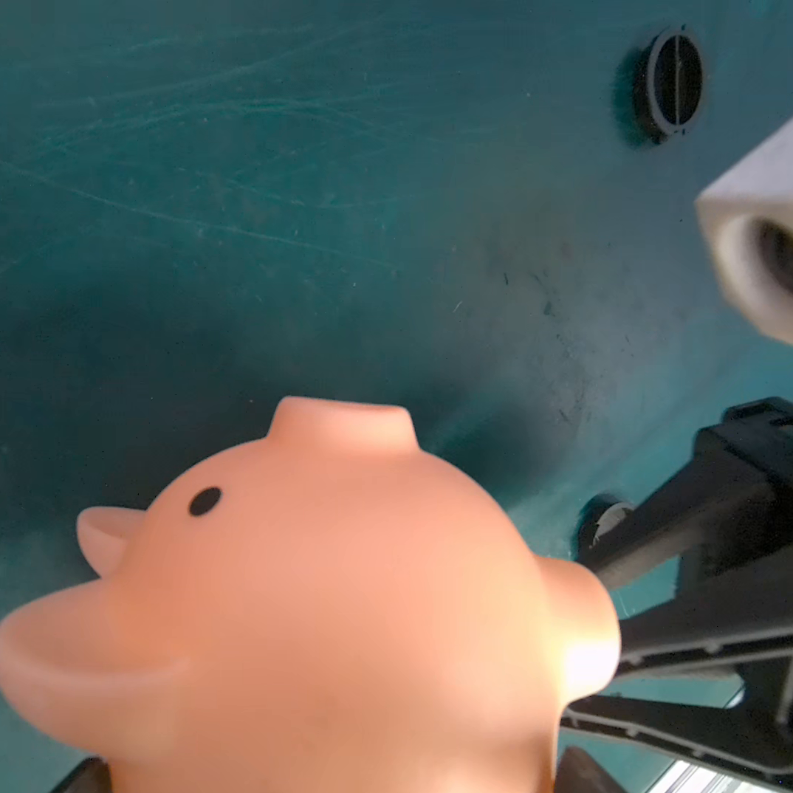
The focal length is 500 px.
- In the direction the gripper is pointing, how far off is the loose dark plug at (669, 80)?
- 6.7 in along the approach axis.
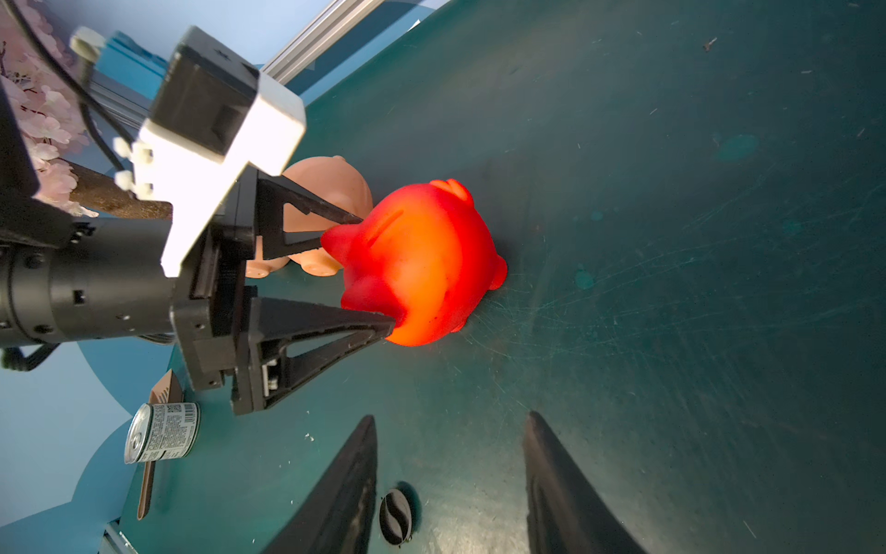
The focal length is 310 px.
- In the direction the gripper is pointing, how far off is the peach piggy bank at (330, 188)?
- 9.7 in along the approach axis.
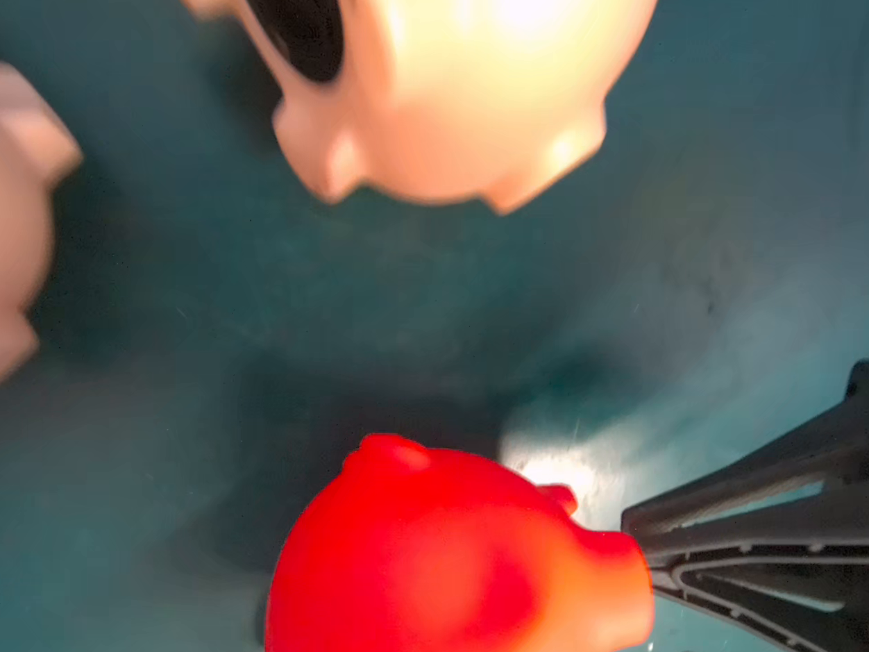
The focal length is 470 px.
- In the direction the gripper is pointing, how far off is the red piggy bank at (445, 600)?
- 0.4 in along the approach axis.
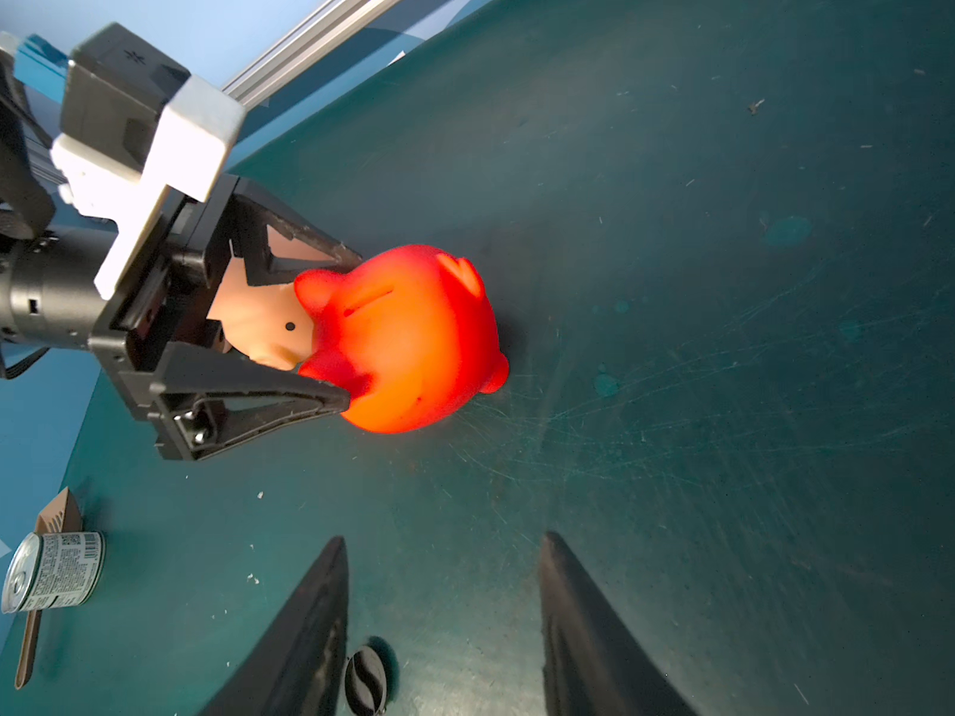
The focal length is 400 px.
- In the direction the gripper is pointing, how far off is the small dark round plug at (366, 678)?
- 2.9 in along the approach axis.
